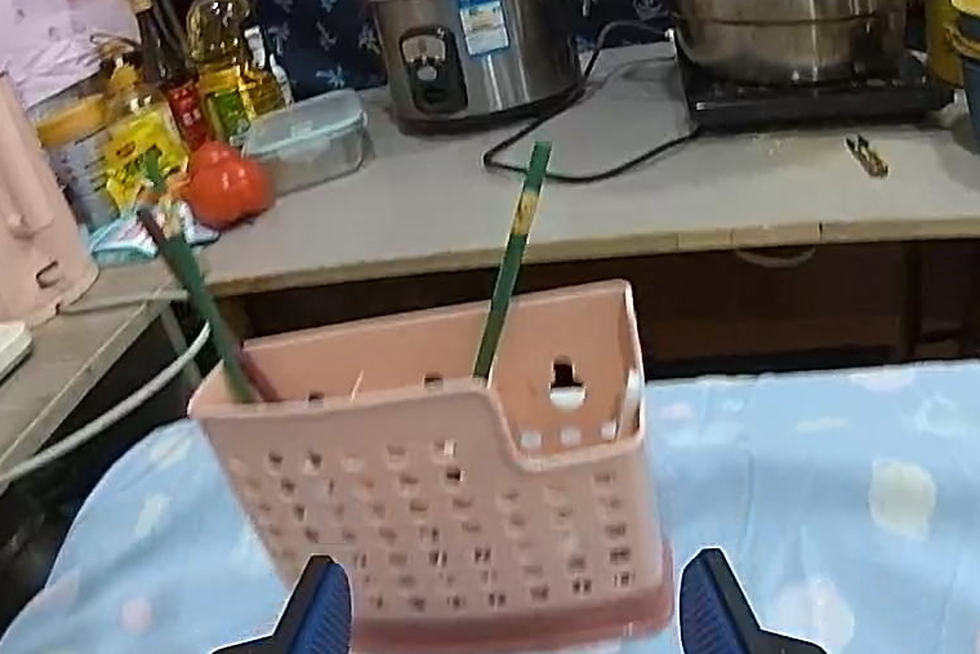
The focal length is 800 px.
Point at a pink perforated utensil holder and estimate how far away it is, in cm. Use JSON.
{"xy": [491, 515], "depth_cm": 32.1}
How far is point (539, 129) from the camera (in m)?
0.90
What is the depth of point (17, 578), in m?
0.62
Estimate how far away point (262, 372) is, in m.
0.37
